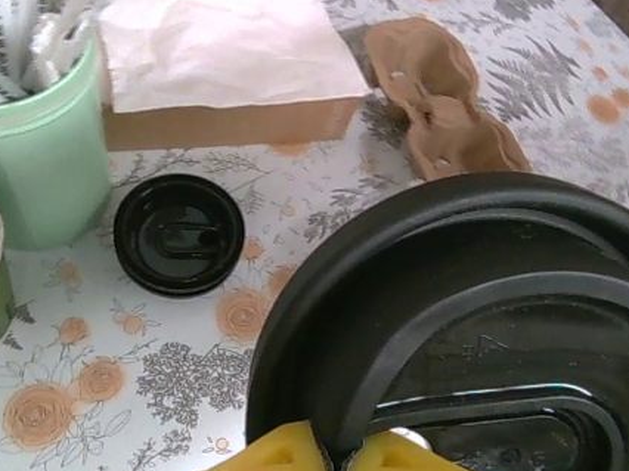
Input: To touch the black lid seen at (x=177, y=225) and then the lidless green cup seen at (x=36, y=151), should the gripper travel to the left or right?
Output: left
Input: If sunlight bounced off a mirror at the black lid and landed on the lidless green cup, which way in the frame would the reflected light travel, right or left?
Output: left
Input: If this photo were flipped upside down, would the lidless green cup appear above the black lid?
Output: no
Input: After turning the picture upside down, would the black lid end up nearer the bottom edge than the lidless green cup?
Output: no
